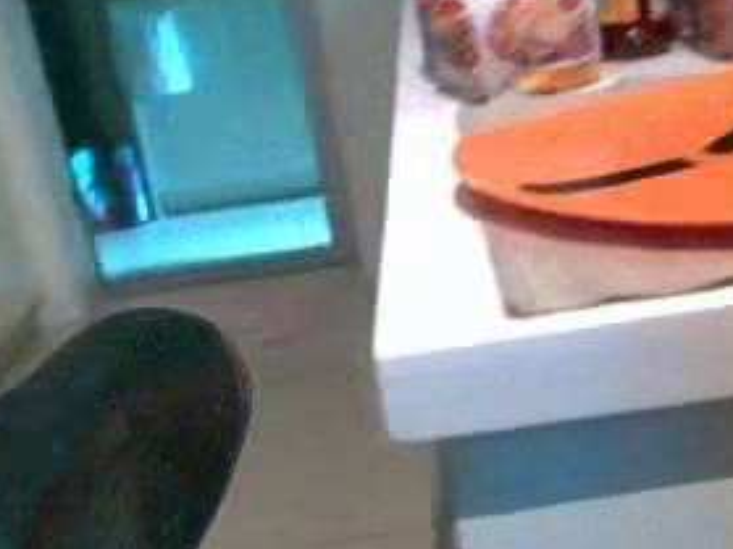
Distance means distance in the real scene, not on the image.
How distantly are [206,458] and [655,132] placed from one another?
1.351 feet

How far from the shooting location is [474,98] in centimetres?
64.1

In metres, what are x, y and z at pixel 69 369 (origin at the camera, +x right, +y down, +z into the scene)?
(-0.022, 0.007, 0.083)

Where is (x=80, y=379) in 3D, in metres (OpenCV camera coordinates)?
(-0.021, 0.008, 0.081)

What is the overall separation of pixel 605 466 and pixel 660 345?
0.173 ft

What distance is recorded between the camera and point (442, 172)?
0.512 meters

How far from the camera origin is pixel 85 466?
7.2cm

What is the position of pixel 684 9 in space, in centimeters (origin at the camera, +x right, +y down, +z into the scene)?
(20.9, -17.5, 68.5)

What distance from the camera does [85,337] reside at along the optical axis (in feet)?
0.289

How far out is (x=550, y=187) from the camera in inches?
17.07

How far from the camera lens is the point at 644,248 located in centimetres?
36.8

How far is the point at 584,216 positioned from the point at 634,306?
65 mm

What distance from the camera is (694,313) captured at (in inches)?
12.53

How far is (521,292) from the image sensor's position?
1.166 ft

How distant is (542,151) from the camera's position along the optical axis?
0.473 metres
